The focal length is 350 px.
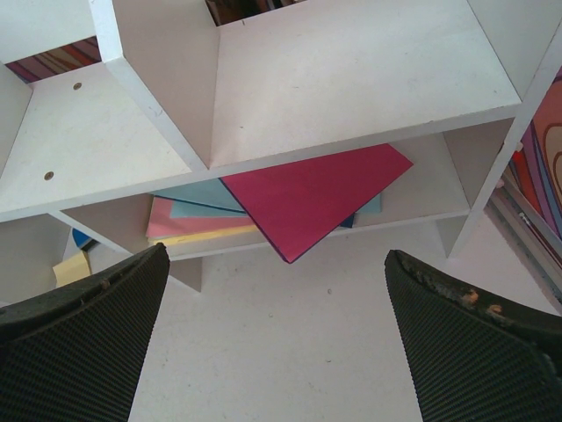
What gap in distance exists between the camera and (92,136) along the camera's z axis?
0.884ft

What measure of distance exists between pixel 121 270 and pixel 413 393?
344mm

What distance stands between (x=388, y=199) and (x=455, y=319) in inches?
9.28

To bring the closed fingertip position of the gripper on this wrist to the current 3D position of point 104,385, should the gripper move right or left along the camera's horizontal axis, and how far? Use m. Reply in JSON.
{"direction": "left", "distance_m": 0.048}

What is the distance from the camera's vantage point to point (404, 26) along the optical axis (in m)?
0.235

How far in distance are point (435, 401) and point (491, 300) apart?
37mm

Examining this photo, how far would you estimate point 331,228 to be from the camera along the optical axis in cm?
30.7

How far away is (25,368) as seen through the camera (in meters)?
0.067

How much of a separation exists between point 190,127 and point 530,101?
190 millimetres

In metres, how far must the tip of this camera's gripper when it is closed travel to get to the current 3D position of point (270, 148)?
0.091

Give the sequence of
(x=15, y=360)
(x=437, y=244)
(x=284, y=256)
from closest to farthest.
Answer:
1. (x=15, y=360)
2. (x=284, y=256)
3. (x=437, y=244)

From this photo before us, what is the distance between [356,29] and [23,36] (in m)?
0.264

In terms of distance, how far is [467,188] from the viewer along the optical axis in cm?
29.6

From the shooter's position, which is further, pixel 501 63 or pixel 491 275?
pixel 491 275

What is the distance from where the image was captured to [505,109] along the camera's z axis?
191 mm

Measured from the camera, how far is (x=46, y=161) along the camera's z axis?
27.0 centimetres

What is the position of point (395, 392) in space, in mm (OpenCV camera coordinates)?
(119, 183, 355)

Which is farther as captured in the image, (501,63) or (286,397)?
(286,397)

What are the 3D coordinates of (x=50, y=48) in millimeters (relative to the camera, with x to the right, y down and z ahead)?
(-192, -139, 288)

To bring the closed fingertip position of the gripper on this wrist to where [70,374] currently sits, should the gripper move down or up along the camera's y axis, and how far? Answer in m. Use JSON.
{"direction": "down", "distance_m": 0.021}

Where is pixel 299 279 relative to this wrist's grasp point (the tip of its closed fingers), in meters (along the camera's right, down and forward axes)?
(0.025, 0.063, 0.287)

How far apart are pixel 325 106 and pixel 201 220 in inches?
7.27

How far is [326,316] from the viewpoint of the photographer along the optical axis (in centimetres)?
40.8

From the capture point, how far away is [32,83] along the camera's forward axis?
32.6cm

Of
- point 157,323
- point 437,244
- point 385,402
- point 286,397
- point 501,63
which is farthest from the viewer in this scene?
point 157,323

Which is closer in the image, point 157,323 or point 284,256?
point 284,256

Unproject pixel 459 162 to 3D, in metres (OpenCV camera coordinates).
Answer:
(0.157, -0.046, 0.301)
